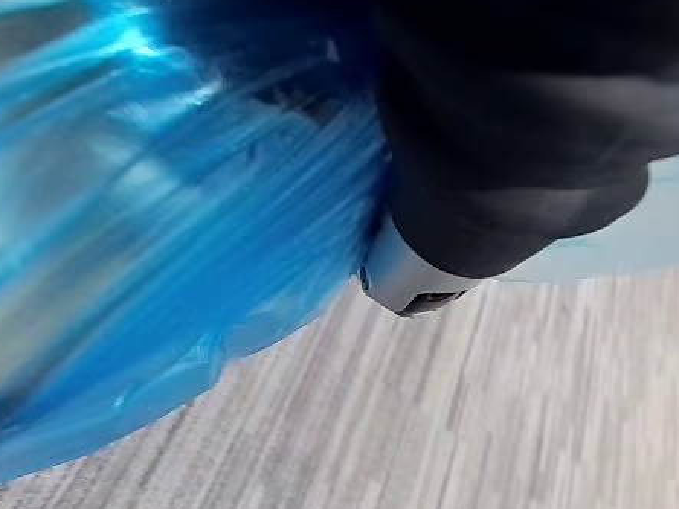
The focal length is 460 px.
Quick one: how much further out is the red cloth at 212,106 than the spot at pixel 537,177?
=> This photo doesn't show any red cloth.
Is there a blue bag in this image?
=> yes
